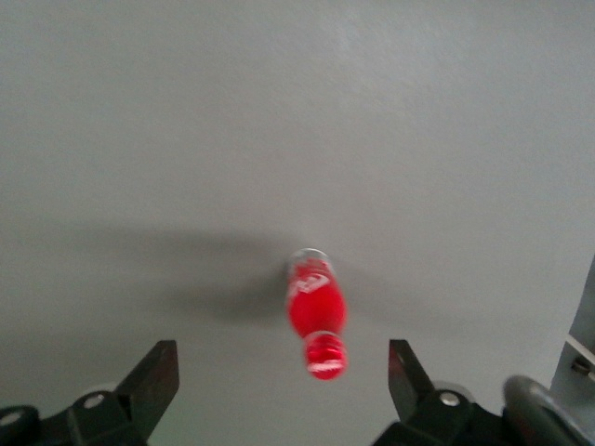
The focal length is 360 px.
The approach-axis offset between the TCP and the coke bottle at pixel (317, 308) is 12 cm.
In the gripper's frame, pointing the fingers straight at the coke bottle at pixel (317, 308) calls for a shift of 2 cm to the right and 3 cm down.
